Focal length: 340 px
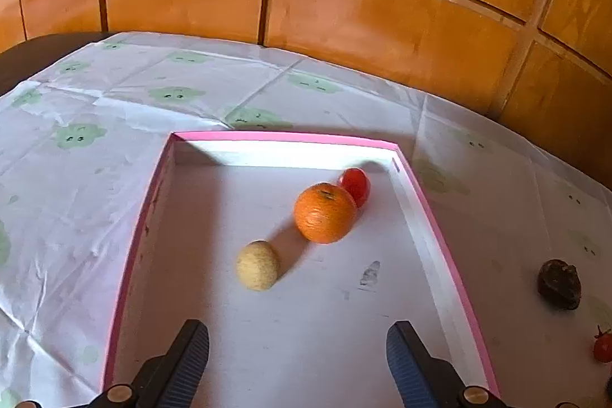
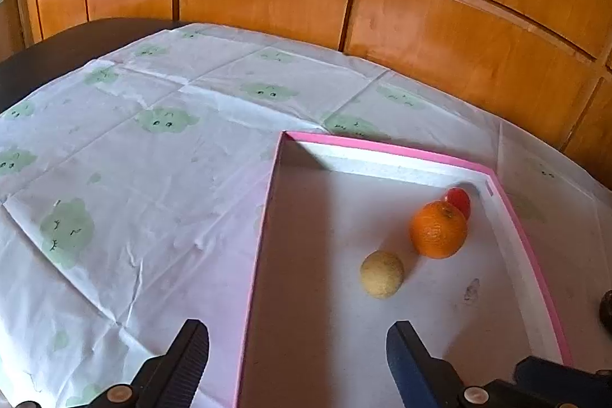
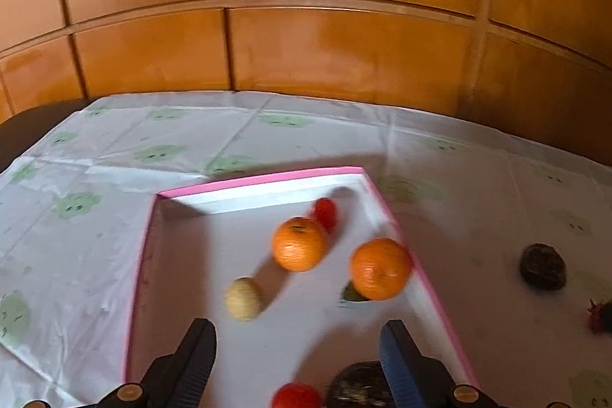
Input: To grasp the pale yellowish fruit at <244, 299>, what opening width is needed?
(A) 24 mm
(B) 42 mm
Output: A
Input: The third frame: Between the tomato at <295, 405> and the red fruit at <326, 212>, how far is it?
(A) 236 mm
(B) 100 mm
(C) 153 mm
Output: C
